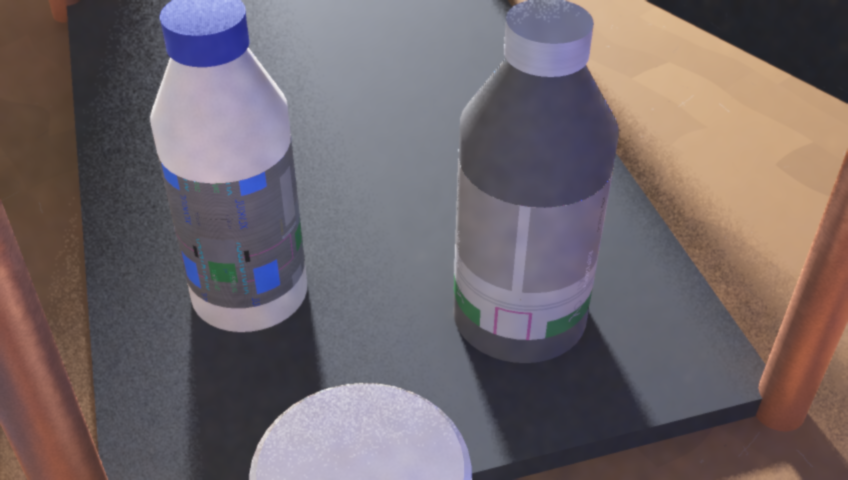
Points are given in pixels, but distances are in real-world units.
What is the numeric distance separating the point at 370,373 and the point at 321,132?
0.17m

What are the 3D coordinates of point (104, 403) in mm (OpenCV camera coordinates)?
(-130, 66, 402)

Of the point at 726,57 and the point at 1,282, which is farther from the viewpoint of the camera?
the point at 726,57

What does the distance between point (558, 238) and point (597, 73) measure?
10.05 inches

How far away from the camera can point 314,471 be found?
0.847 ft

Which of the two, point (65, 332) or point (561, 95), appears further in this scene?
point (65, 332)

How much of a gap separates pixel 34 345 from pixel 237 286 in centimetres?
15.3

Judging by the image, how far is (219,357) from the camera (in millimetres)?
420

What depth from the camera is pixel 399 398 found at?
276 mm

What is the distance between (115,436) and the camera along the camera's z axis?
39.0cm

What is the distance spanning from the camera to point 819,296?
0.36m

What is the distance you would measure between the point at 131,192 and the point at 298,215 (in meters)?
0.12

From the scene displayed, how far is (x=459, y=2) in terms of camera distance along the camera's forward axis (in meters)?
0.64

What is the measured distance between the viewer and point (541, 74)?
0.34 meters

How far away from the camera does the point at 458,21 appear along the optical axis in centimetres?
61.8

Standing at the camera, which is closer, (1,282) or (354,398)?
(1,282)

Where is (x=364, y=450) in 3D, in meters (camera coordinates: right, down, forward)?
(-0.016, 0.056, 0.263)

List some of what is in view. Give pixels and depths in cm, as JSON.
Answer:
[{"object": "bottle", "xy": [533, 189], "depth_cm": 35.2}]
